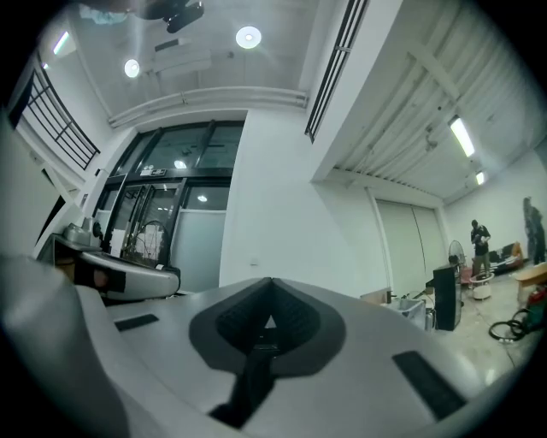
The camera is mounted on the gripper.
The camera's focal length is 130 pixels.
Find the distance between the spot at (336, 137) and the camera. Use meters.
Estimated at 1.14 meters.
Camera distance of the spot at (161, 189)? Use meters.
Depth: 1.88 meters.
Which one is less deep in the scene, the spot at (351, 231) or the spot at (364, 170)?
It's the spot at (351, 231).
